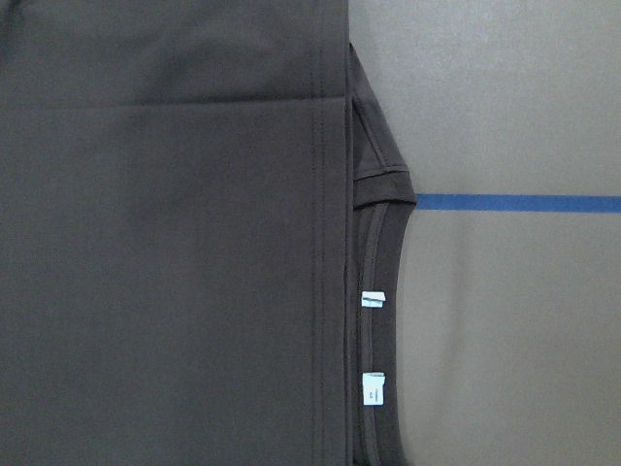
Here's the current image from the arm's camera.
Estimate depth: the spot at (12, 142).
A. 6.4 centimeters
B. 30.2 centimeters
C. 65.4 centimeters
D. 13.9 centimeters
B
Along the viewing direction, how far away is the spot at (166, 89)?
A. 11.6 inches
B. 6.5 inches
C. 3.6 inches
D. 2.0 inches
A
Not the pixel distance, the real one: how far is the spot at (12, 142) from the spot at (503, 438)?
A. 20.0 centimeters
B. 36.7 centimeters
B
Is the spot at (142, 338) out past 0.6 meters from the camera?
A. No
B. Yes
A
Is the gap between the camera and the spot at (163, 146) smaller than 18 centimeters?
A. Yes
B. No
B
